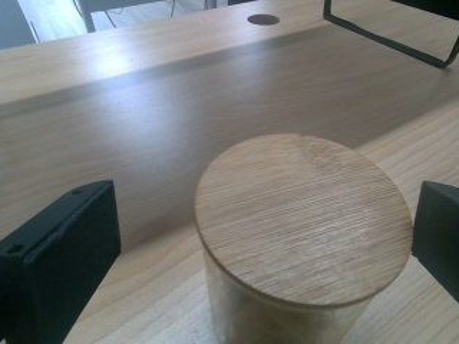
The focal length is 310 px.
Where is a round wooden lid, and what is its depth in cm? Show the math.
Location: (304, 218)
Opposite edges: (197, 220), (410, 220)
Size in the image = 410 - 197 = 213 px
Real size ≈ 6.2 cm
Distance = focal length * real size / size in the image = 310 * 6.2 / 213 = 9.0 cm
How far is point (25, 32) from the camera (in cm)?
137.1
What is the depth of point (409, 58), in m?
0.374
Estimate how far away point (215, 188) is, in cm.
10.2
